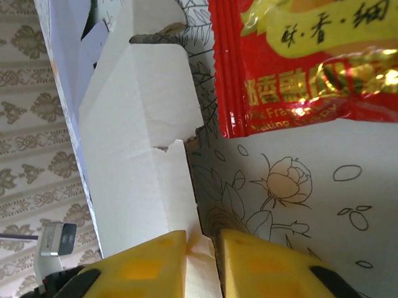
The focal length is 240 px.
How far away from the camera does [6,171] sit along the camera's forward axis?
0.53m

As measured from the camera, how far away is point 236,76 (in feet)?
0.24

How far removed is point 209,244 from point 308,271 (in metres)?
0.04

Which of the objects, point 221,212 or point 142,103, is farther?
point 221,212

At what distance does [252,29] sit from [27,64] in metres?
0.62

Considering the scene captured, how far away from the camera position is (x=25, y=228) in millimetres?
565

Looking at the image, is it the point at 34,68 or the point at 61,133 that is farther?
the point at 61,133

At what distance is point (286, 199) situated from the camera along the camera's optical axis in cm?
8.6

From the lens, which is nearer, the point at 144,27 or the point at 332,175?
the point at 332,175

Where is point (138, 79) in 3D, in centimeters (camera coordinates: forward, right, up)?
(10.0, -2.6, 2.9)

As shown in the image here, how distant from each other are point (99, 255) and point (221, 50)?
0.75 metres

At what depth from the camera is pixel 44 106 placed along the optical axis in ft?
1.81

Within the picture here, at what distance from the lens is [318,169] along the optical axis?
0.07m

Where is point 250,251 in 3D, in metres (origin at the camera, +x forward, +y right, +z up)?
(0.072, 0.015, -0.031)

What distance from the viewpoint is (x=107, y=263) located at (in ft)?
0.22

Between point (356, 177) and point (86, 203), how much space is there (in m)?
0.68

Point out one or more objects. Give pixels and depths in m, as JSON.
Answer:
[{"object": "red snack packet", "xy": [298, 62], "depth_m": 0.053}]

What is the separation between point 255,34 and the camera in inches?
2.49
